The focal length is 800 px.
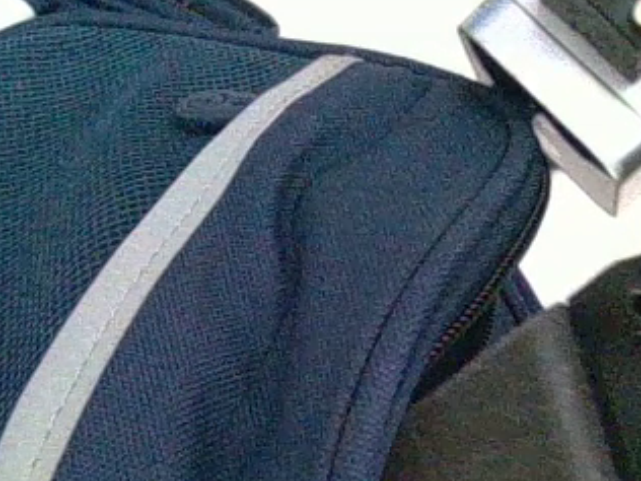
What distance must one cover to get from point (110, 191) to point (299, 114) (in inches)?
1.78

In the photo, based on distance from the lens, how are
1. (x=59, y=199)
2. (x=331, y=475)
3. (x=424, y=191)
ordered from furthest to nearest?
(x=59, y=199)
(x=424, y=191)
(x=331, y=475)

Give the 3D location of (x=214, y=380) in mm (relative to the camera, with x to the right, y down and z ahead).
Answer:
(-17, 23, 127)

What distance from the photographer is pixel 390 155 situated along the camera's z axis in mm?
136

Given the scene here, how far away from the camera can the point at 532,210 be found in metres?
0.125

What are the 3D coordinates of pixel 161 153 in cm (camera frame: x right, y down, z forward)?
(-3.3, -1.8, 16.8)

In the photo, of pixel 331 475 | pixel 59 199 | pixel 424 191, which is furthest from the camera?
pixel 59 199

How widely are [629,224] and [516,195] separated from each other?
0.926 ft

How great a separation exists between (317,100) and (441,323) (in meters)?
0.056

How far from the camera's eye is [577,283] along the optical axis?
0.354 meters

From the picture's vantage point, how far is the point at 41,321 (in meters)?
0.151

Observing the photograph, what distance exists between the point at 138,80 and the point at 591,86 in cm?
9.9

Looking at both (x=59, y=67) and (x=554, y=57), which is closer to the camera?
(x=554, y=57)

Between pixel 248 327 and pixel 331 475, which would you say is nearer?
pixel 331 475

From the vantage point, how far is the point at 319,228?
13.0 cm

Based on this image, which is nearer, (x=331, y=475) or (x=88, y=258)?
(x=331, y=475)

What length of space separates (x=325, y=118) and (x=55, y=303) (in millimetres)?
62

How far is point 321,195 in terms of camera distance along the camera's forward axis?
137mm

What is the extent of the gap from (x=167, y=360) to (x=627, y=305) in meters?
0.070

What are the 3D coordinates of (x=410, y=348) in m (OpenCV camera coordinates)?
(0.012, 0.014, 0.102)

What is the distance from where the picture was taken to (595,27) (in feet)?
0.421

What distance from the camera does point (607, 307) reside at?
9.7 cm

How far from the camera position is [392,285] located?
11.0 cm
